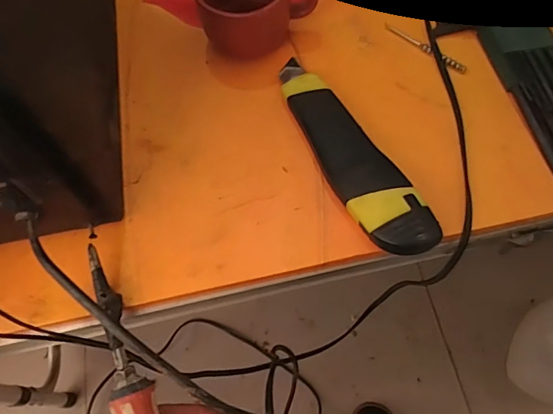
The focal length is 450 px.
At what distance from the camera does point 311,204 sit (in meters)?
0.279

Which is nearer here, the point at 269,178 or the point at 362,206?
the point at 362,206

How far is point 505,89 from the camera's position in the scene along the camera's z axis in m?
0.304

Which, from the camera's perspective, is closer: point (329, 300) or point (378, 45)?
point (378, 45)

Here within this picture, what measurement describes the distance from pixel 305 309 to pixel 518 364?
34.0cm

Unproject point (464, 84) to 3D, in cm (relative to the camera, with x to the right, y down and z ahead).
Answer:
(13.1, -8.5, 31.2)

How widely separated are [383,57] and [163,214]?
0.632 ft

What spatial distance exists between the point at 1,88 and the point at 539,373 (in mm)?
718

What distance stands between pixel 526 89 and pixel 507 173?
0.206 feet

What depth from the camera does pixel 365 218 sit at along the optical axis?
256 millimetres

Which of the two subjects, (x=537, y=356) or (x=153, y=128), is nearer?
(x=153, y=128)

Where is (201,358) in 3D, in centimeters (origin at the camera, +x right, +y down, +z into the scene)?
(-12.9, 25.9, 76.7)

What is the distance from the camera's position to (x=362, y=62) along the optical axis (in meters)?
0.328

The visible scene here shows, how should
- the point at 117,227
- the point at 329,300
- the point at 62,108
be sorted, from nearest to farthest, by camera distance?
the point at 62,108
the point at 117,227
the point at 329,300

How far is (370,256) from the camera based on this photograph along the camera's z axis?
0.268 m

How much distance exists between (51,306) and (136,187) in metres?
0.087

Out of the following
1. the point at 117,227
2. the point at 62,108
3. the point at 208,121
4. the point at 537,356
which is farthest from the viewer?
the point at 537,356

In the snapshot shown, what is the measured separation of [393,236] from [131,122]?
0.197 meters

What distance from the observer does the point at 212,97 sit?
1.065ft

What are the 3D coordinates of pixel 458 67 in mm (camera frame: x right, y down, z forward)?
(129, -99, 317)

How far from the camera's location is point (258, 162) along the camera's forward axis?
29.7cm

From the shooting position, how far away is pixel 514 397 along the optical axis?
2.410 feet

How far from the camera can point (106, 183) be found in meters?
0.256
